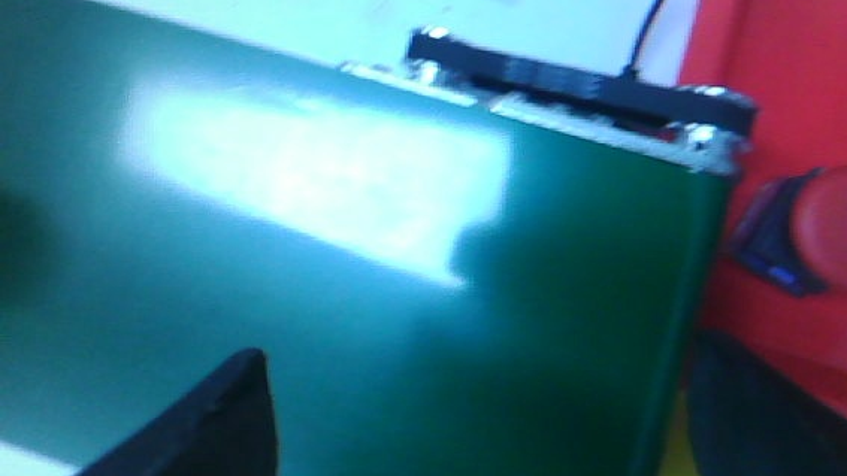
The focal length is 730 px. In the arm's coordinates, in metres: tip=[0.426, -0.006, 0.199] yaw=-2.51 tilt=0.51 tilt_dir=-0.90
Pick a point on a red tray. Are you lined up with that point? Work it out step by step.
Red tray: pixel (828, 14)
Going straight down, the gripper lands at: (498, 356)
Gap right in the picture ~ 0.135 m
Gap up in the picture ~ 0.129 m
Picture right, in the arm's axes = (cos(yaw), sin(yaw)) = (cos(-2.51), sin(-2.51)) = (-0.807, -0.590)
Picture up, in the arm's axes = (-sin(yaw), cos(yaw)) = (0.590, -0.807)
Move = gap right * picture right + gap up * picture up = 0.135 * (-0.807, -0.590) + 0.129 * (0.590, -0.807) = (-0.033, -0.184) m
Target = tip + move = (0.426, -0.006) + (-0.033, -0.184) = (0.393, -0.190) m
Distance to move = sqrt((-0.033)**2 + (-0.184)**2) = 0.187 m
Lined up (within 0.02 m)? 0.187 >= 0.02, so no
